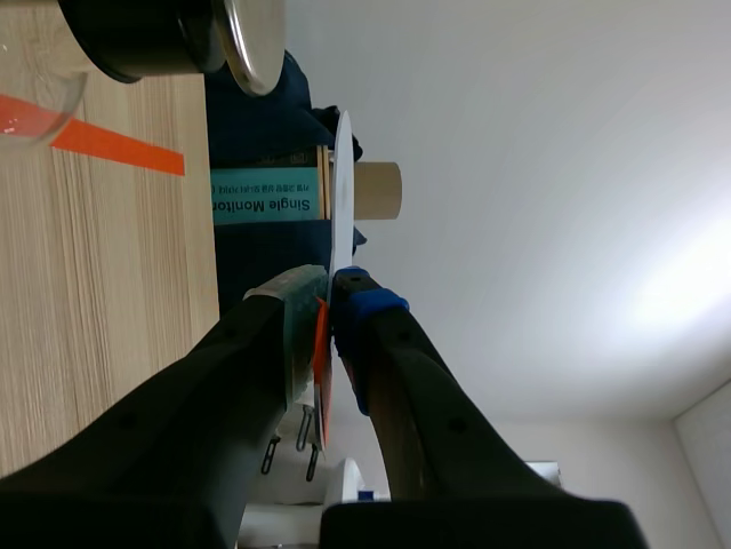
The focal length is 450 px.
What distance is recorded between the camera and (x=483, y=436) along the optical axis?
64mm

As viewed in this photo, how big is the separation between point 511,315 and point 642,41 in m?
0.932

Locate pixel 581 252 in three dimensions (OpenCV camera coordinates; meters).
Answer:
(0.632, -0.061, 1.343)

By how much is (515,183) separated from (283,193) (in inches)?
31.28

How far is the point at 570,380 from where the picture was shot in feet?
6.417

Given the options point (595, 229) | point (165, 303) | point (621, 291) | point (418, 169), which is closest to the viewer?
point (165, 303)

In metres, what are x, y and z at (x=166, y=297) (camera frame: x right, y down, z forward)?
(-0.170, 0.021, 0.366)

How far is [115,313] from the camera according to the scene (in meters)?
0.295

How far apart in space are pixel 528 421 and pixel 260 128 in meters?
2.239

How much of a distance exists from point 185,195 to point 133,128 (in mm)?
91

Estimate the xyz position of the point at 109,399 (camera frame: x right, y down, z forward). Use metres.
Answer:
(-0.171, 0.083, 0.286)

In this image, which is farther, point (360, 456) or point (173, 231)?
point (360, 456)

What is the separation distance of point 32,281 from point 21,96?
9.2cm

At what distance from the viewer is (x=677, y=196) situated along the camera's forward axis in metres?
1.172

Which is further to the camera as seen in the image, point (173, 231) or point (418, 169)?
point (418, 169)

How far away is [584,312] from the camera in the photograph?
5.168 ft

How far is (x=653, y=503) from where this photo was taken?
6.829 feet

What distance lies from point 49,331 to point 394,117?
92.0 cm

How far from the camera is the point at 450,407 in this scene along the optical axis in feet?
0.229

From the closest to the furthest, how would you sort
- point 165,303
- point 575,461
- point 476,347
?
point 165,303, point 476,347, point 575,461

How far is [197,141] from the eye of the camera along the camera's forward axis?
432 mm

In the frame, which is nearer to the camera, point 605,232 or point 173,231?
point 173,231

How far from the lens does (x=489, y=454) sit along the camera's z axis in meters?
0.061
